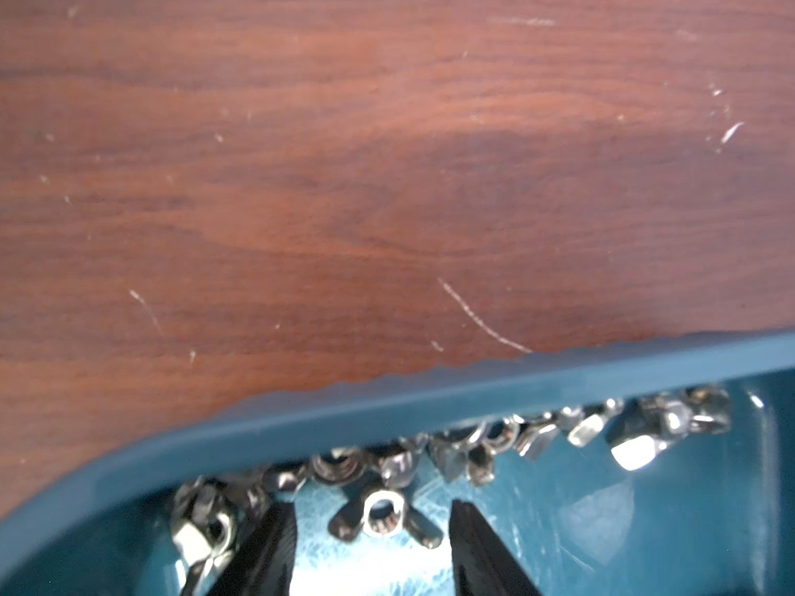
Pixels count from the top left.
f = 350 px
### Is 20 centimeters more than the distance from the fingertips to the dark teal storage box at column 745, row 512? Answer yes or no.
yes

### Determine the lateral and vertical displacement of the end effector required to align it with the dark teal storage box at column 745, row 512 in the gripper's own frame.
right: 15.0 centimeters and down: 4.1 centimeters

